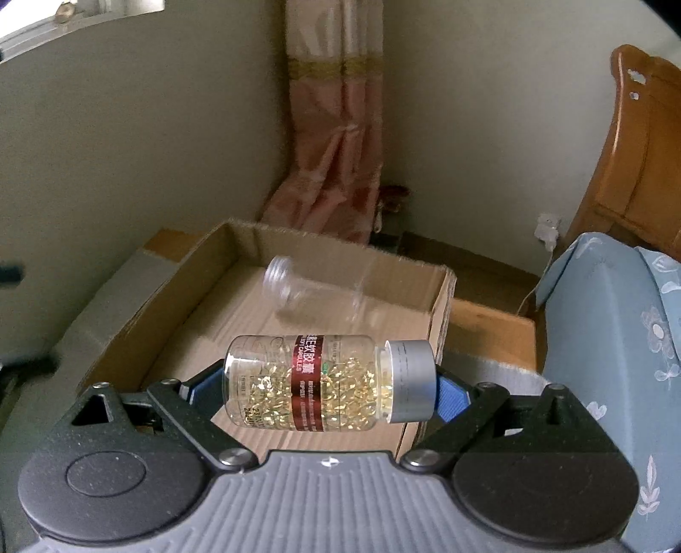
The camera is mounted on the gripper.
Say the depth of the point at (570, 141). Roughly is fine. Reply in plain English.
Depth: 69 cm.
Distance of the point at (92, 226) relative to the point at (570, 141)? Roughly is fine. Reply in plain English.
Estimated: 120 cm.
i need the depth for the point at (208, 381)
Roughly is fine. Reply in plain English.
I'd say 11 cm.
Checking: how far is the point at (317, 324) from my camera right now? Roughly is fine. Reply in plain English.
31 cm.
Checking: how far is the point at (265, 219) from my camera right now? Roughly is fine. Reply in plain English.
81 cm or so.
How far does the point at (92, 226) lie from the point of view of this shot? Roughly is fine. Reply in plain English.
37 cm from the camera.
